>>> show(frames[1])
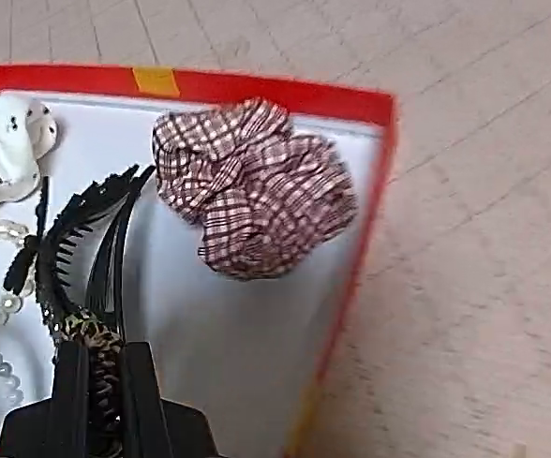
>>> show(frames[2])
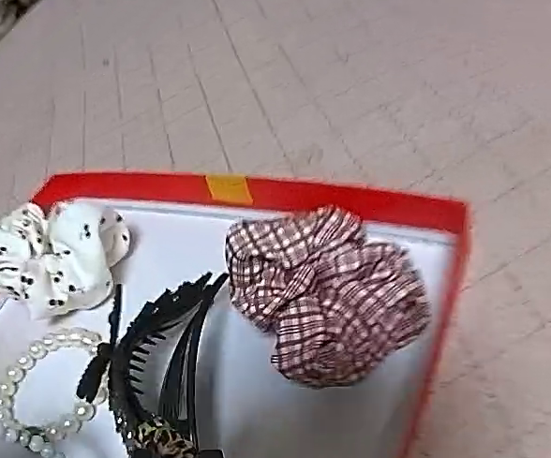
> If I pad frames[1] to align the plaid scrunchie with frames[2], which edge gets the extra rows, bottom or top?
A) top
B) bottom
A
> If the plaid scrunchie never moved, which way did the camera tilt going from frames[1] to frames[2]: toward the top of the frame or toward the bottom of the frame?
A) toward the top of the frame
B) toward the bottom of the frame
A
